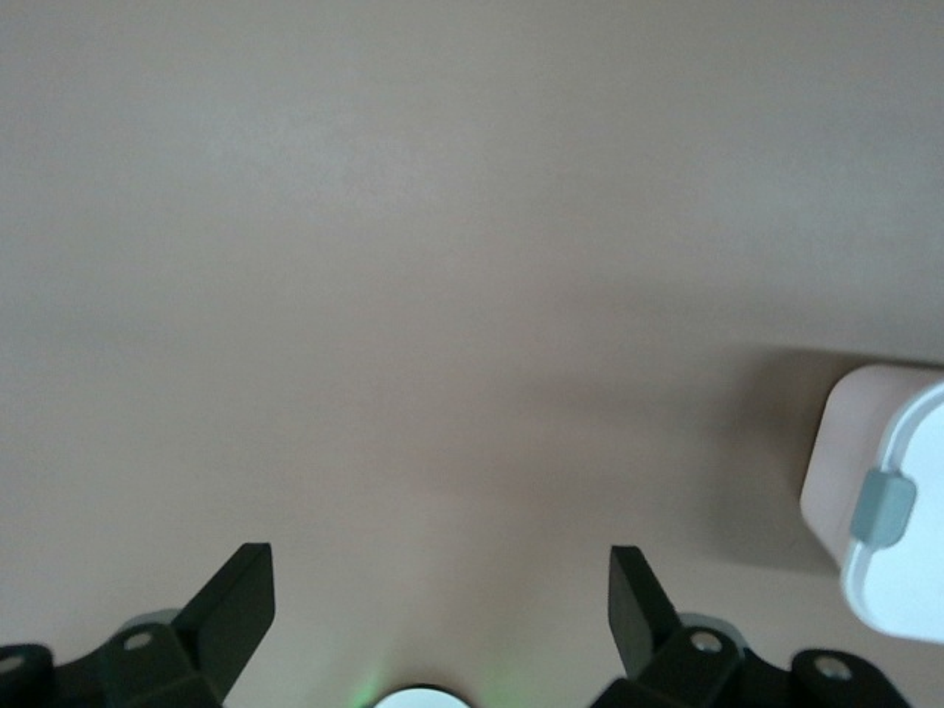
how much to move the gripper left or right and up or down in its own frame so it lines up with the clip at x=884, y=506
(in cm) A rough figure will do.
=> right by 34 and down by 8
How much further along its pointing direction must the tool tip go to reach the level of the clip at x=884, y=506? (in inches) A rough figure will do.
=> 11
